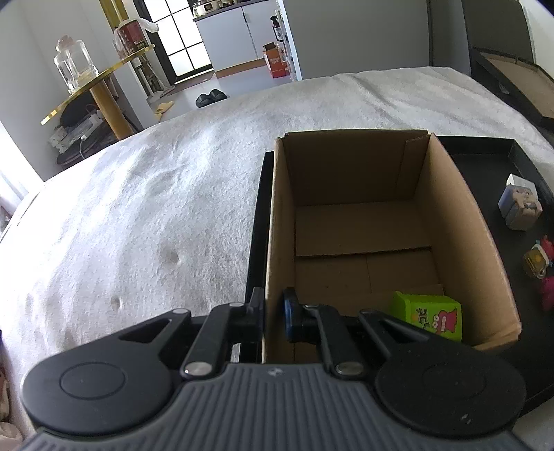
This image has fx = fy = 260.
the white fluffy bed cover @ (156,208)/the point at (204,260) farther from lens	the white fluffy bed cover @ (156,208)
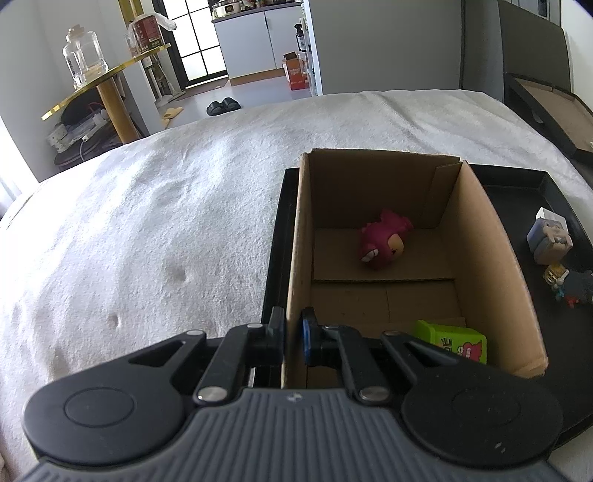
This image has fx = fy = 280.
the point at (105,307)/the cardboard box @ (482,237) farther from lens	the point at (105,307)
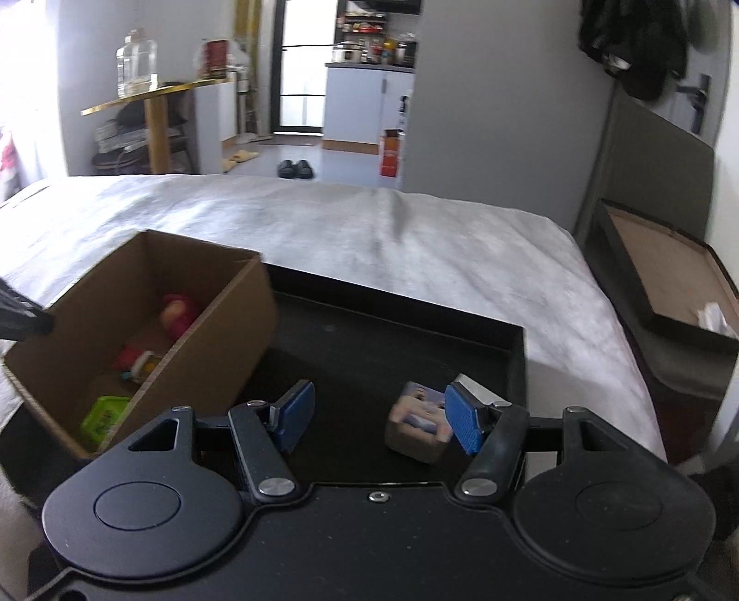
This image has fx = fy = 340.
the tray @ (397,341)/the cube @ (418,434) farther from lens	the tray
